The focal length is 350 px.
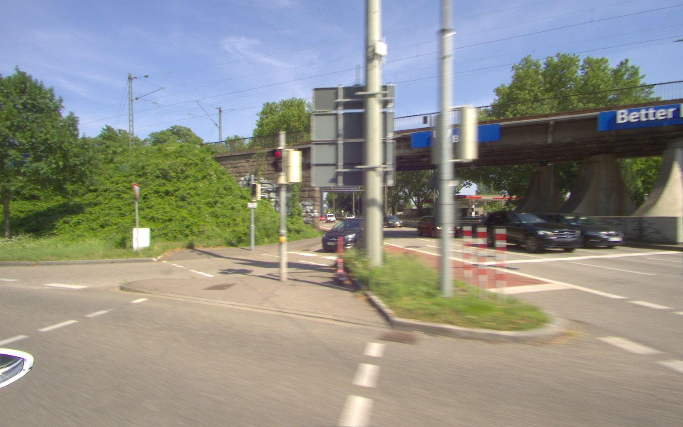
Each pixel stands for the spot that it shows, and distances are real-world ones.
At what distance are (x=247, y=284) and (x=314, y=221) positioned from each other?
17428 mm

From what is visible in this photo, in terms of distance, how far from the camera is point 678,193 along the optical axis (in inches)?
654

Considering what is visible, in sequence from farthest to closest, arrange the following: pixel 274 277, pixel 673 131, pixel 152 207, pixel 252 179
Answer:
pixel 252 179 → pixel 152 207 → pixel 673 131 → pixel 274 277

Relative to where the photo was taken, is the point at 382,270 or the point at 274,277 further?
the point at 274,277

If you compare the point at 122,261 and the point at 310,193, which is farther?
the point at 310,193

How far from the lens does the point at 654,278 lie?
26.8ft

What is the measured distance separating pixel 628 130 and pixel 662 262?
34.0ft

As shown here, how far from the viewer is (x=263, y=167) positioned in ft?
87.0

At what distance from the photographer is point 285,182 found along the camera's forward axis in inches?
333

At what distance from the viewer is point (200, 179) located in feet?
80.9

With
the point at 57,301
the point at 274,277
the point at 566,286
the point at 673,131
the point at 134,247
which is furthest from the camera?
the point at 673,131

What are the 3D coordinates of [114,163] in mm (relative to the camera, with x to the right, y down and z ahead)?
(-16914, -4044, 25991)

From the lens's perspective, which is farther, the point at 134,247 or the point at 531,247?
the point at 134,247

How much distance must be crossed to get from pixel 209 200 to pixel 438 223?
752 inches

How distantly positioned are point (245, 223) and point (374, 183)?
45.9 feet

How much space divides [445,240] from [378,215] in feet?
10.5

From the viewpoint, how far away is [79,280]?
28.8 feet

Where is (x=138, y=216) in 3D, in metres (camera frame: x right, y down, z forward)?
(-11.01, -0.17, 18.87)

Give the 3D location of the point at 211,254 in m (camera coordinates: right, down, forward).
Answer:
(-5.65, 1.46, 15.17)

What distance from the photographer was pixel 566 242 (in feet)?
43.1

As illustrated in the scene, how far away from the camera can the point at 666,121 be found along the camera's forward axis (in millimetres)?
16460

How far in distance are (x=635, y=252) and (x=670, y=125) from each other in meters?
7.58

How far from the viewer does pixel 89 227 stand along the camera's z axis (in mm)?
18567
